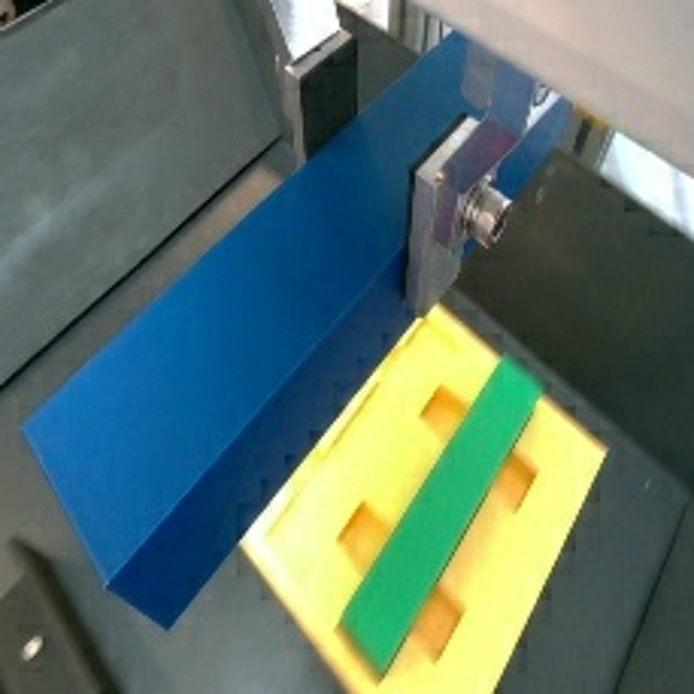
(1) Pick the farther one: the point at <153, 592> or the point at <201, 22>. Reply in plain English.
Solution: The point at <201, 22>, it's more distant.
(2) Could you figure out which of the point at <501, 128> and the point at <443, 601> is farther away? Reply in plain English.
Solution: I'd go with the point at <443, 601>.
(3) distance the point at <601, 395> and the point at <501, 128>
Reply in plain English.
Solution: 15.1 inches or so.
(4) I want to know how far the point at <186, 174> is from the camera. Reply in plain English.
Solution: Close to 21.4 inches.
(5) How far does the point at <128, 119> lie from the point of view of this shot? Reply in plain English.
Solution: The point at <128, 119> sits about 20.1 inches away.
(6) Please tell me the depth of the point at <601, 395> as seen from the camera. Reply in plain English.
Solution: The point at <601, 395> sits about 17.1 inches away.
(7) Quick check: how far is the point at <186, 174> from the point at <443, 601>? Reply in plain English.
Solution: They're about 17.1 inches apart.
